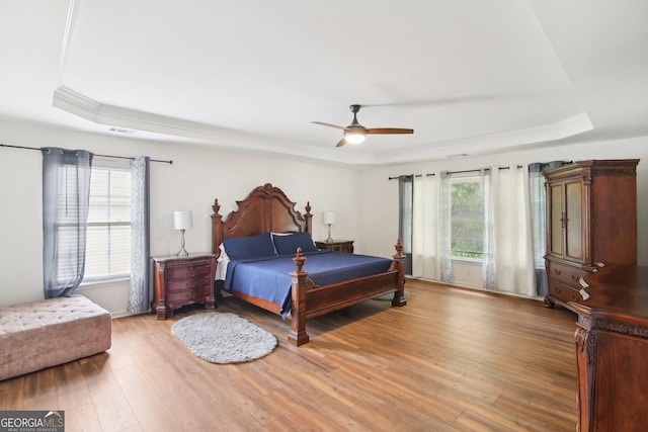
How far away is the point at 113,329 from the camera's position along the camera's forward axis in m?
3.64

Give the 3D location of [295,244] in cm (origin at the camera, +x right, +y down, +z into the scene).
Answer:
(-49, 49, 534)

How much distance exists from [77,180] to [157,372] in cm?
251

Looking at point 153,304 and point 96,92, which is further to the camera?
point 153,304

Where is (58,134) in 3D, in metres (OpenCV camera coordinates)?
(-3.09, -0.95, 3.62)

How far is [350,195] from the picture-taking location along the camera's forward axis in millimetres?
7137

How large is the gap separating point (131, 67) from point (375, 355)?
3.28 meters

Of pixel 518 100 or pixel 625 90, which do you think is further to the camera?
pixel 518 100

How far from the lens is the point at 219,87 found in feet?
9.62

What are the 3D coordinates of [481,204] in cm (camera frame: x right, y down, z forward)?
(277, -20, 549)

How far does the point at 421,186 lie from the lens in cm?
617

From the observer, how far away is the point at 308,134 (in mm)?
4684

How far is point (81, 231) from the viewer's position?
12.1 ft

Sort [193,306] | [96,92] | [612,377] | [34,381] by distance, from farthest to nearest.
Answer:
[193,306], [96,92], [34,381], [612,377]

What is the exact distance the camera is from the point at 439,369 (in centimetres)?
272

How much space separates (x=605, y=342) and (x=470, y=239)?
14.8 feet

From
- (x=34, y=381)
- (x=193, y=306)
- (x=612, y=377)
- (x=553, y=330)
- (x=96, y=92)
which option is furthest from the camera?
(x=193, y=306)

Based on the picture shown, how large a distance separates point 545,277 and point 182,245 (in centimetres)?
543

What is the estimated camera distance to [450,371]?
8.80 feet

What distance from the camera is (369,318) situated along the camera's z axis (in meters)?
4.02

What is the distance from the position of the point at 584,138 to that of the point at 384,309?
3.51 meters

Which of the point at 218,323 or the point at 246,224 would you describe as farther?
the point at 246,224

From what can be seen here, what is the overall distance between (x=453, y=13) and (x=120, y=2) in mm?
1884
